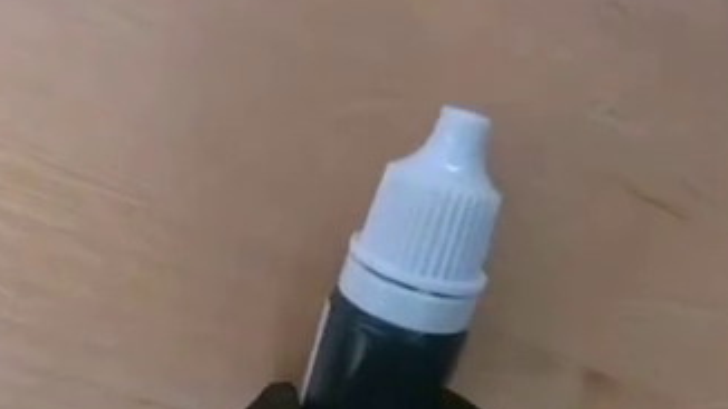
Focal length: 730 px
Judging from the image, the white cap located at <423, 240> is about 3 centimetres long.
The depth of the white cap located at <423, 240> is 9 centimetres.
The dark food coloring bottle located at <394, 325> lies at roughly 9 centimetres from the camera.
